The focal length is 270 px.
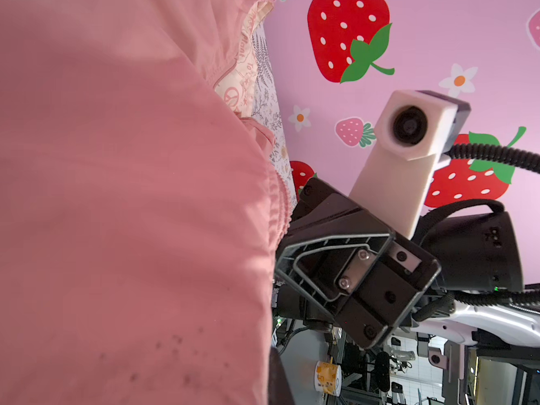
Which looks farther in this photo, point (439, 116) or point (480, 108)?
point (480, 108)

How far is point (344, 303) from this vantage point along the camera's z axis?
0.548ft

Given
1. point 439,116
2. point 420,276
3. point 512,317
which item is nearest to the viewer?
point 439,116

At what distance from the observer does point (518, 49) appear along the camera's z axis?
0.51 m

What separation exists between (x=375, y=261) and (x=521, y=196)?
63.9cm

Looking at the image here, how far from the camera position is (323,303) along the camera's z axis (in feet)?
0.56

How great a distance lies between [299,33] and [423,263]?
2.009ft

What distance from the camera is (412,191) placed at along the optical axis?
0.16m

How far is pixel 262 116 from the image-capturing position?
0.56m

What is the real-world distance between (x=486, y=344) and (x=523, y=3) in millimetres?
523

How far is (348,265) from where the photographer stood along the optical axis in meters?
0.17

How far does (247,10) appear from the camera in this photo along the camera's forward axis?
0.40 meters

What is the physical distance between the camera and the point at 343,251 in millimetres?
165

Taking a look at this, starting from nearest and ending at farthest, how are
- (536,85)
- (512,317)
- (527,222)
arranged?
(512,317) → (536,85) → (527,222)

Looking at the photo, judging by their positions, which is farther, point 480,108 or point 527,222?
point 527,222

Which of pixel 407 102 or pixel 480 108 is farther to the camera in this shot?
pixel 480 108

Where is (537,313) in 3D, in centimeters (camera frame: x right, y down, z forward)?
(34.8, 13.5, 36.8)

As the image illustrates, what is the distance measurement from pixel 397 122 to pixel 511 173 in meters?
0.62

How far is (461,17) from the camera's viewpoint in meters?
0.52

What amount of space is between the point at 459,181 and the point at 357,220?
600 mm

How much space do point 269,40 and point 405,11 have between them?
287 millimetres

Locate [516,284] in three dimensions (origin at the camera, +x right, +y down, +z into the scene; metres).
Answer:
(0.155, 0.049, 0.178)

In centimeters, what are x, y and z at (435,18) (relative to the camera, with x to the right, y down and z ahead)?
(31.1, -32.4, 53.2)
